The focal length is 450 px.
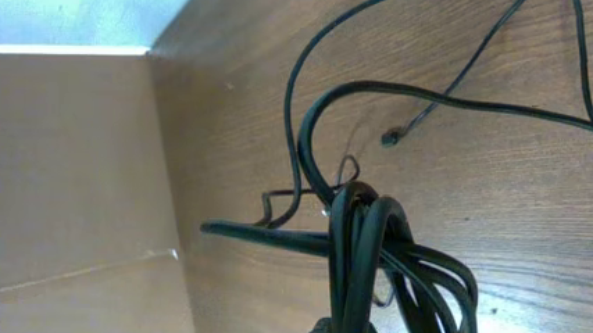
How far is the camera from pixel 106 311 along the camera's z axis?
0.903 m

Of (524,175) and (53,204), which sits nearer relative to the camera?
(524,175)

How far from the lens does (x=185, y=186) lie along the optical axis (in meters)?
0.895

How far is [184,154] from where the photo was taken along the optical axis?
0.876 meters

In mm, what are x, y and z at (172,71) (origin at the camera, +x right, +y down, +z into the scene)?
(-224, -175, 866)

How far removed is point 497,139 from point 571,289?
10.8 centimetres

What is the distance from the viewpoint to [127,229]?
0.935m

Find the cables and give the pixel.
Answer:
(375, 255)

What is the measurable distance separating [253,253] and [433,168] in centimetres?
38.3

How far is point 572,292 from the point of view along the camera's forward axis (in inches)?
10.35

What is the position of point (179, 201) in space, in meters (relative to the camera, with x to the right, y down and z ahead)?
(-0.230, 0.072, 0.934)

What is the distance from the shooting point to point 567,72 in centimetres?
25.1

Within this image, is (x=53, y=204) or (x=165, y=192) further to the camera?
(x=165, y=192)

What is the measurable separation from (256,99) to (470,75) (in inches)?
13.25

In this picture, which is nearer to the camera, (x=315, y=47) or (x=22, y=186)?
(x=315, y=47)

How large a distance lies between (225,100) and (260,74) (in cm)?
12.0

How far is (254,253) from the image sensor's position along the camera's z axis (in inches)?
26.17

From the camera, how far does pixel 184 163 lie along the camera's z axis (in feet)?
2.896
